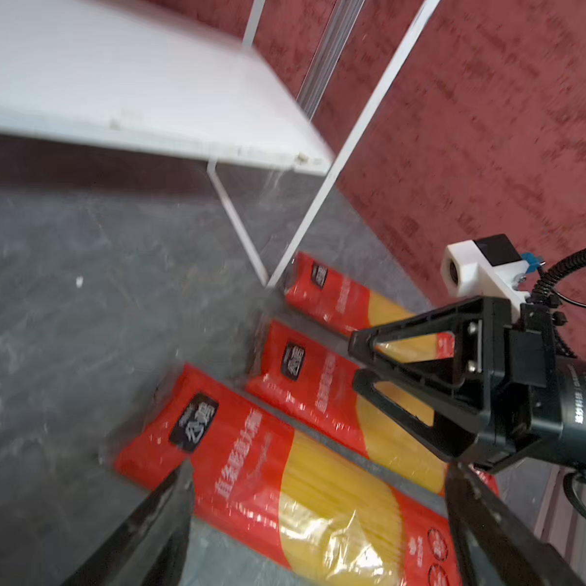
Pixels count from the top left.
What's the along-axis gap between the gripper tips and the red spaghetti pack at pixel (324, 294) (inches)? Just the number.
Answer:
11.2
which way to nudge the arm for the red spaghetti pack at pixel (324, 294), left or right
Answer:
right
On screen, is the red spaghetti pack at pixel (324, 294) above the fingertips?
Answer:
yes
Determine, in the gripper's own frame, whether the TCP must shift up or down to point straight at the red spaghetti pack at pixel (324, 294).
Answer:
down
